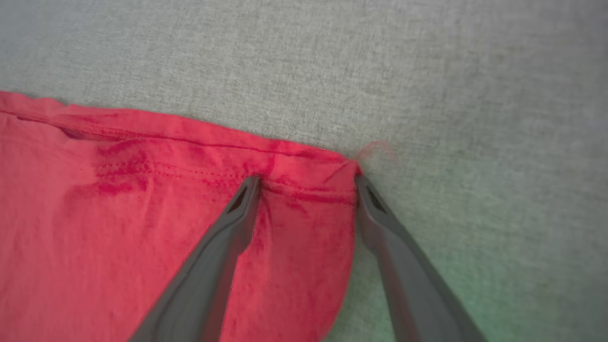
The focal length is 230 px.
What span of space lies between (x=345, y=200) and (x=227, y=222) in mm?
48

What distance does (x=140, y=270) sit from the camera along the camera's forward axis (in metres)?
0.12

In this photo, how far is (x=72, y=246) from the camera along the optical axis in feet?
0.43

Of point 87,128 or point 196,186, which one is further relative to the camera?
point 87,128

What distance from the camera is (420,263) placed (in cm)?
6.7

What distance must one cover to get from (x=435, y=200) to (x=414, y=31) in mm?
73

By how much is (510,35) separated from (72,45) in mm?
266

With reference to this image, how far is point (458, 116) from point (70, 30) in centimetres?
25.9

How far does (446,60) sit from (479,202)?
0.195 ft

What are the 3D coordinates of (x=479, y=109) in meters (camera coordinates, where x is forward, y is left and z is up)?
(0.090, -0.070, 0.023)

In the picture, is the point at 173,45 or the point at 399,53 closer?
the point at 399,53

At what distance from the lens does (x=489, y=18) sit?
0.297 ft

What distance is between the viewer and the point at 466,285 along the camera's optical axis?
3.55 inches

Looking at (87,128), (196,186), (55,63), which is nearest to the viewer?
(196,186)

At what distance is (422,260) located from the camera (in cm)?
6.8

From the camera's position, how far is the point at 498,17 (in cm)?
9.0

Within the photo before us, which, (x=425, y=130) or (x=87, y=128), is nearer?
(x=425, y=130)

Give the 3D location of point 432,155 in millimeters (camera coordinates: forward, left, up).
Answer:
(95, -53, 5)

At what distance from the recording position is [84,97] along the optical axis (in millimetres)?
155

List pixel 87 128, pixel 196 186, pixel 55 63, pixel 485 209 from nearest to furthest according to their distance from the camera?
pixel 485 209
pixel 196 186
pixel 87 128
pixel 55 63

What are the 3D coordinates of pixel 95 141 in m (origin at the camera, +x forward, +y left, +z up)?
(0.132, 0.122, 0.016)

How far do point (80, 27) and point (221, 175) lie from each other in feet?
0.56

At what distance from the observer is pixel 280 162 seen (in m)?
0.10
